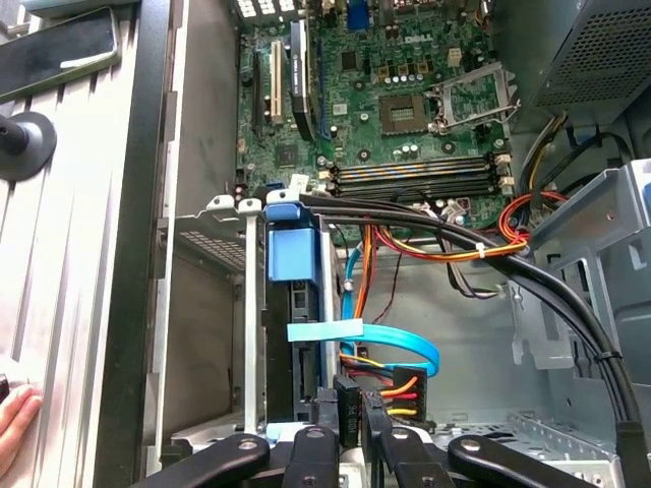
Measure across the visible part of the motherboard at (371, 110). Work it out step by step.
Physical span ≈ 25.1 cm
Opposite edges: (239, 104), (507, 117)
Span in the image = √((507 − 239)² + (117 − 104)²) = 268 px
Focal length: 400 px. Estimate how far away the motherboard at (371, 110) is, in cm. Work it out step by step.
Distance = focal length × physical span / span in the image = 400 × 25.1 / 268 = 37.5 cm
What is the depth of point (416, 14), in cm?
40.0
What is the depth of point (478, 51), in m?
0.37
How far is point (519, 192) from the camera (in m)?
0.33
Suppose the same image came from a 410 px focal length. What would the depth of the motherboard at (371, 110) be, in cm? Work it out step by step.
Distance = focal length × physical span / span in the image = 410 × 25.1 / 268 = 38.4 cm
